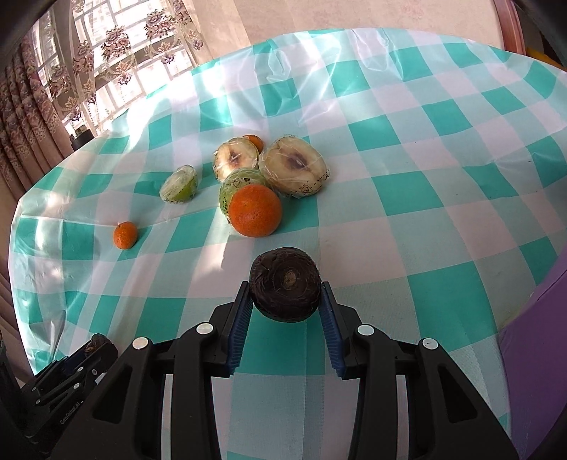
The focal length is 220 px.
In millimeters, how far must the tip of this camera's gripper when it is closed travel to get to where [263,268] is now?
28

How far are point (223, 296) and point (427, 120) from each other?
30.9 centimetres

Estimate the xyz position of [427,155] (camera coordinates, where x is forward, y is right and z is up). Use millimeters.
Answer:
(196, 162, 90)

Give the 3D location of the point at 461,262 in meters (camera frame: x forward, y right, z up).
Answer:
(0.115, 0.124, -0.019)

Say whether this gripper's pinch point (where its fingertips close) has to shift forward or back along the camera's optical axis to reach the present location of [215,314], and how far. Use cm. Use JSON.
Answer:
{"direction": "back", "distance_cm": 3.9}

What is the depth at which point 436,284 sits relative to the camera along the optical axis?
4.47 inches

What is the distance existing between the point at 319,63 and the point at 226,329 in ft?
1.145

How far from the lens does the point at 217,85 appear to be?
279 millimetres

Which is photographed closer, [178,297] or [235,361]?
[235,361]

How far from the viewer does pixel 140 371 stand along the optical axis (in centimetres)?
4.9

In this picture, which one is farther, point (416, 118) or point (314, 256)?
point (416, 118)

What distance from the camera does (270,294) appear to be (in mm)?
106

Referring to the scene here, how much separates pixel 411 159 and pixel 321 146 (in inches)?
4.57

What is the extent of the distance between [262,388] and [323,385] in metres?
0.035

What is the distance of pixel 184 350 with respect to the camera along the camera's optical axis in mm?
63

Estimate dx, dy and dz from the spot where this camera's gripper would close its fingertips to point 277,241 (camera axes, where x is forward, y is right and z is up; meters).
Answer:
(0.051, -0.007, 0.031)

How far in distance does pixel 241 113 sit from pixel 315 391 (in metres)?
0.354

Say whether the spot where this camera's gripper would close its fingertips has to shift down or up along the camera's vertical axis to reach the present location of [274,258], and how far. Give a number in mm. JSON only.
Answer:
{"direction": "up", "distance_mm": 24}

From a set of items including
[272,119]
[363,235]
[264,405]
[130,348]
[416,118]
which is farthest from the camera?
[272,119]

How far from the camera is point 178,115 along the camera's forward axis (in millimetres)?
305

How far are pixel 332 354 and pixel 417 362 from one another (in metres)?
0.035

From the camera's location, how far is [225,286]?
0.538 feet

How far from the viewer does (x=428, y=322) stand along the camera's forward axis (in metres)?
0.101

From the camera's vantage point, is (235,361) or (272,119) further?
(272,119)

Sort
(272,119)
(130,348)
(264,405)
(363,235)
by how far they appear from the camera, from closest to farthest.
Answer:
(130,348)
(264,405)
(363,235)
(272,119)

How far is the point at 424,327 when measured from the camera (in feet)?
0.327

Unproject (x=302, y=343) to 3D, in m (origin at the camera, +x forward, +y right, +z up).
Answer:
(0.119, 0.010, -0.065)
